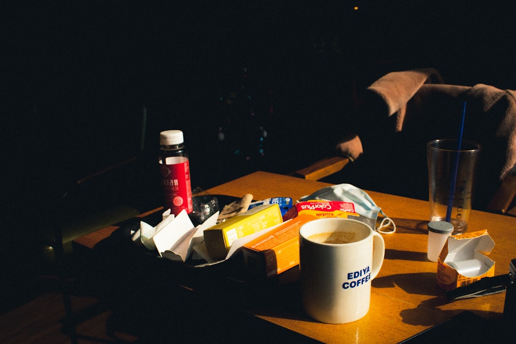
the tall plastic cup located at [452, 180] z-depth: 920 millimetres
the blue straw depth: 912 millimetres
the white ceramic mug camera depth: 691 millimetres
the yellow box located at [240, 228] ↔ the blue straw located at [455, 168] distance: 344 millimetres
